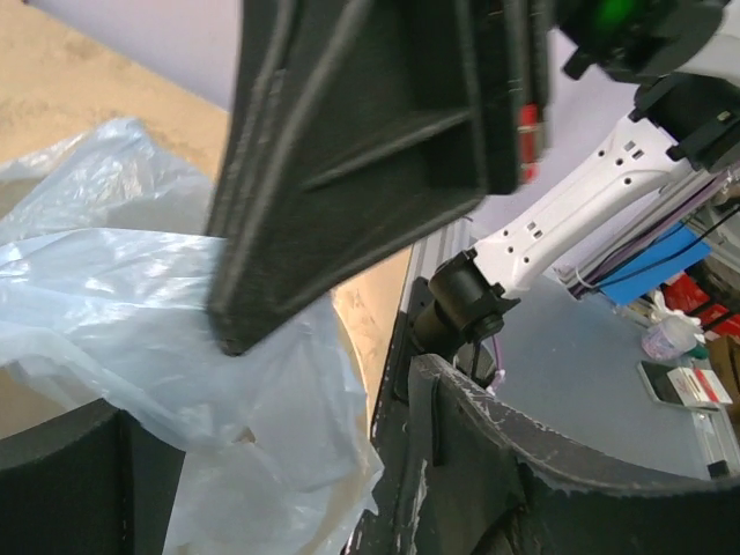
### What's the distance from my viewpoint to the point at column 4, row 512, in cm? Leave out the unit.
5.8

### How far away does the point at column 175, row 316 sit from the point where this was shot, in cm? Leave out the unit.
9.9

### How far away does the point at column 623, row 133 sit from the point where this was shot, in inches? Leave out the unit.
17.5

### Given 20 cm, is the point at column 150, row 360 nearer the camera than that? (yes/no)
yes

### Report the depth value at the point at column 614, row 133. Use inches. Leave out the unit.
17.8

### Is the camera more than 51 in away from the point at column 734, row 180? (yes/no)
no

